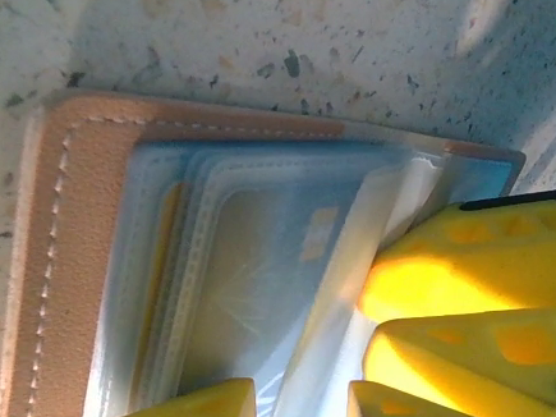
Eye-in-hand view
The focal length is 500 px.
1. Tell me the distance from the viewpoint to point [272, 212]. Answer in cm.
8.3 cm
2. Tell me the distance from the viewpoint to point [436, 209]. Answer in cm.
13.8 cm
3. Tell me the distance from the viewpoint to point [509, 278]. Answer in cm.
12.0 cm
4. Tell me the distance from the viewpoint to point [171, 285]. Answer in cm.
7.4 cm
5. Tell me the distance from the viewpoint to point [224, 346]. Answer in cm.
8.7 cm
